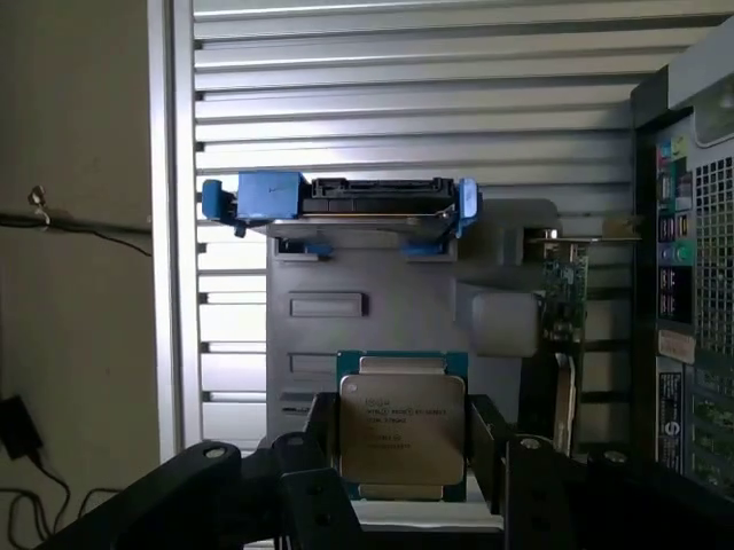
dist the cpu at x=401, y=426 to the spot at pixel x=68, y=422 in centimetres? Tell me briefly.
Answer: About 143.3 cm, straight-line.
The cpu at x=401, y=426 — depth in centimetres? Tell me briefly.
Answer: About 13.5 cm from the camera.
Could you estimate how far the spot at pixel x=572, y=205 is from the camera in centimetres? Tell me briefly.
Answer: Depth: 33.7 cm.
